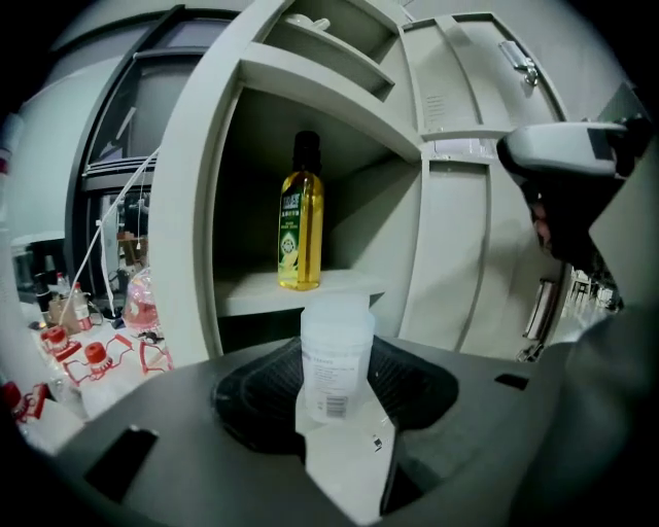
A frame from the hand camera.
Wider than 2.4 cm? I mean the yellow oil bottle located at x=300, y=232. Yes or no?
Yes.
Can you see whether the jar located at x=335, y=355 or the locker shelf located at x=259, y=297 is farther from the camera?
The locker shelf.
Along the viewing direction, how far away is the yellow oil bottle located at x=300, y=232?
17.7 cm.
